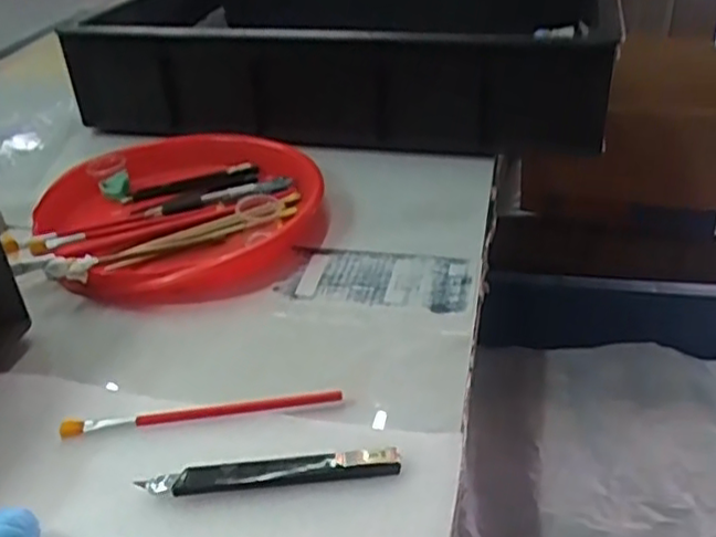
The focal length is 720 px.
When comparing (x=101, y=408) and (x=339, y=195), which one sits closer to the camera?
(x=101, y=408)

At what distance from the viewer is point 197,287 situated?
22.30 inches

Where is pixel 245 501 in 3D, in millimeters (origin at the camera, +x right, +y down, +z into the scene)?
(-59, 123, 383)

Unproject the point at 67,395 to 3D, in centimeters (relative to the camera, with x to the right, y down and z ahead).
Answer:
(-18.4, 8.0, 45.8)

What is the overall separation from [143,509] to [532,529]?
383mm

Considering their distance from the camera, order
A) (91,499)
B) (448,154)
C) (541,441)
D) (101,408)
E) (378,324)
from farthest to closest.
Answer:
(448,154)
(541,441)
(378,324)
(101,408)
(91,499)

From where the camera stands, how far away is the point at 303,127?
2.747ft

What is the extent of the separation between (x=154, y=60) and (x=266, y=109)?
13.5 cm

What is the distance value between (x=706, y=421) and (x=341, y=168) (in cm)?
44.8

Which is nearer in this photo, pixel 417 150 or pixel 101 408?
pixel 101 408

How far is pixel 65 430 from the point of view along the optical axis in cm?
42.9

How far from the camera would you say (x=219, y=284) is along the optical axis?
1.882ft

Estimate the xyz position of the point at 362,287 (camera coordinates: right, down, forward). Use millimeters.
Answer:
(4, 15, 561)

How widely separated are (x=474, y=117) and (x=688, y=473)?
418 mm

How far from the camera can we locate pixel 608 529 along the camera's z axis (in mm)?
614

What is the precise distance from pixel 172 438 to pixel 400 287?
0.694 feet

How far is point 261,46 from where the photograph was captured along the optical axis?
0.78 meters

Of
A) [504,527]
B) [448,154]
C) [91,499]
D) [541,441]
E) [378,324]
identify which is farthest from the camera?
[448,154]

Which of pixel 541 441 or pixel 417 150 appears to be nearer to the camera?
pixel 541 441

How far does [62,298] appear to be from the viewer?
0.58m

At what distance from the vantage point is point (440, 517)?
0.37 meters

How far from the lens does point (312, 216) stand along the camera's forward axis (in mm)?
624

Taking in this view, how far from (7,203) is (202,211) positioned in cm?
24.7
